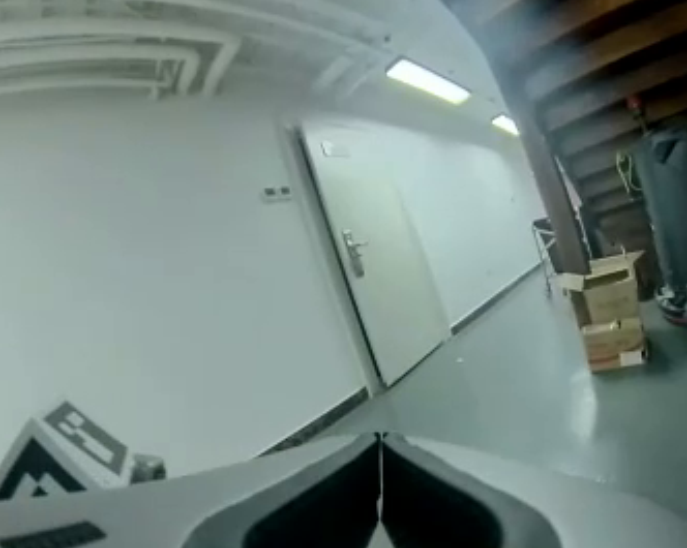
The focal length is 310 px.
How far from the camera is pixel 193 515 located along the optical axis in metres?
0.071

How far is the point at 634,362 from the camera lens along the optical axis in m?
1.028

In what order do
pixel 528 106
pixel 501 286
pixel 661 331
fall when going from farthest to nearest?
pixel 501 286
pixel 528 106
pixel 661 331

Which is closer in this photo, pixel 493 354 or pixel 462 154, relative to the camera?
pixel 493 354

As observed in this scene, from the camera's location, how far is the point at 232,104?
72.40 inches

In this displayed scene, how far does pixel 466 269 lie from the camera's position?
2.975 m

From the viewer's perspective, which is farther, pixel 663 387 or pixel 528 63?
pixel 528 63

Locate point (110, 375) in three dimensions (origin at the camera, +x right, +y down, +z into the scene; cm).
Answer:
(-104.1, 43.6, 122.6)

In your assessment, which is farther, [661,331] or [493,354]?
[493,354]

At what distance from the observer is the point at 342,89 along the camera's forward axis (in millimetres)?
2324

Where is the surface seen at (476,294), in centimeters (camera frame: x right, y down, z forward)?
(135.0, 21.0, 300.1)

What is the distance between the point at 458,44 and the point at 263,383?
294.0 cm

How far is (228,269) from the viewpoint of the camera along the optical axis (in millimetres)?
1658

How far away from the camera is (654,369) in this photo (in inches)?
36.24

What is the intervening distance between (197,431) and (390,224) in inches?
73.97

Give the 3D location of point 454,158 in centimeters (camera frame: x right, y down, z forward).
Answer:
(122.1, -131.8, 328.2)

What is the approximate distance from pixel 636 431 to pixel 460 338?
1.807m

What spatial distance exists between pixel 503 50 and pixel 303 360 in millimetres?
2016

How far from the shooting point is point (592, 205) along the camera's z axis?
2.078 meters

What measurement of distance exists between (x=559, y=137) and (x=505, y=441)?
1.845 m

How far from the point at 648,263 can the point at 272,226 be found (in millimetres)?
2783

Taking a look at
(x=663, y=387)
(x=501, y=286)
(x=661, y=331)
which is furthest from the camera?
(x=501, y=286)

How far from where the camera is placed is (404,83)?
2750mm
